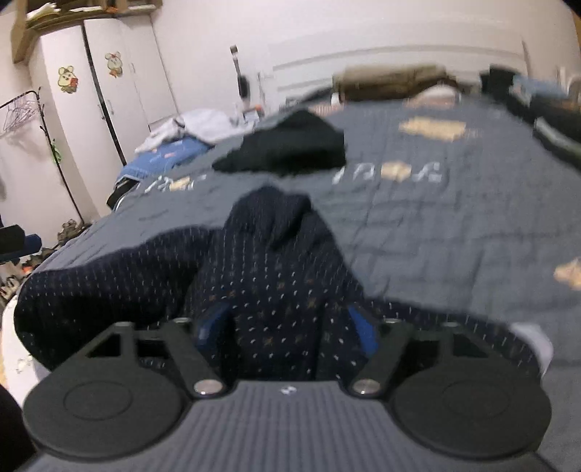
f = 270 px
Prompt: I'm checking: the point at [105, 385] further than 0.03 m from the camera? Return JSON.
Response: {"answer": true}

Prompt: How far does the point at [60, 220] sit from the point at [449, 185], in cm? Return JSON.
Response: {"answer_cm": 247.9}

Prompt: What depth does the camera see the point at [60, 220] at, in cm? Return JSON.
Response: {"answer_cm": 163.3}

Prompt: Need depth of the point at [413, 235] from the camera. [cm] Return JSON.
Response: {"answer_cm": 29.5}

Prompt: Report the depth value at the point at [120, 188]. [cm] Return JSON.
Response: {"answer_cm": 101.8}

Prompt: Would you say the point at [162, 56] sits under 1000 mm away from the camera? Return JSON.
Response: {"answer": false}

